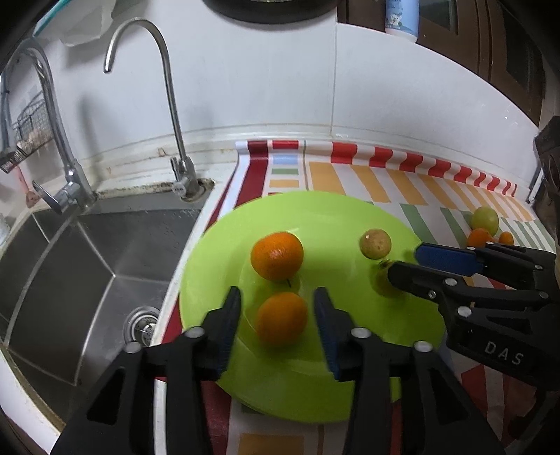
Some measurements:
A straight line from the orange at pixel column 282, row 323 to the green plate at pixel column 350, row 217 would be 14 cm long.
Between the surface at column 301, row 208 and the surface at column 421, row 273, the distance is 14 cm.
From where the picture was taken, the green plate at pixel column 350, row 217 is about 22 cm away.
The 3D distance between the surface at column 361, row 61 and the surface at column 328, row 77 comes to 6 cm.
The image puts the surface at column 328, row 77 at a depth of 26 cm.
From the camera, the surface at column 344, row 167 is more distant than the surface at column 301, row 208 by 10 cm.
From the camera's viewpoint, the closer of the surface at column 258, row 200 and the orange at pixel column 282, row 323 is the orange at pixel column 282, row 323.
